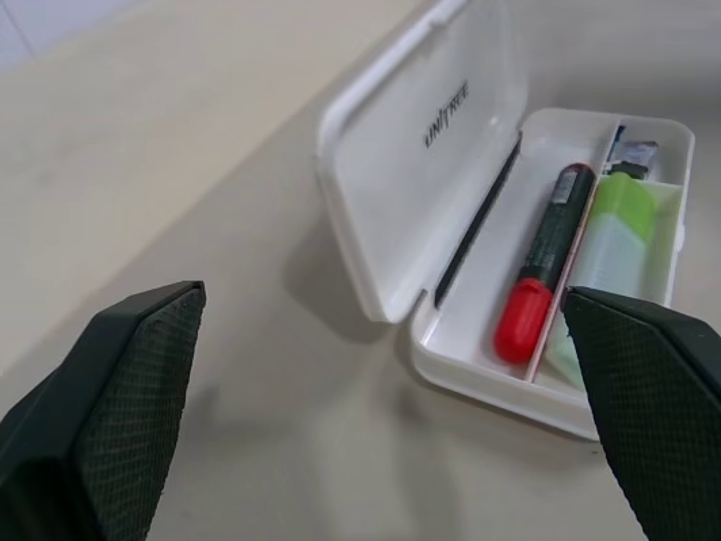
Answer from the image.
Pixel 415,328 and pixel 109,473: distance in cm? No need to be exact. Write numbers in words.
fifteen centimetres
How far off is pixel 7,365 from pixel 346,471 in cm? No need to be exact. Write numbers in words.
seventeen centimetres
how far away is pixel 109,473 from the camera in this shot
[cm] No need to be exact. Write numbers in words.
six centimetres
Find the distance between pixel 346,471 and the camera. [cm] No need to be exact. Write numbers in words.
eighteen centimetres
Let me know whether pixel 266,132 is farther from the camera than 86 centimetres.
no
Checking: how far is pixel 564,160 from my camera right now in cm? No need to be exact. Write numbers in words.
twenty-nine centimetres
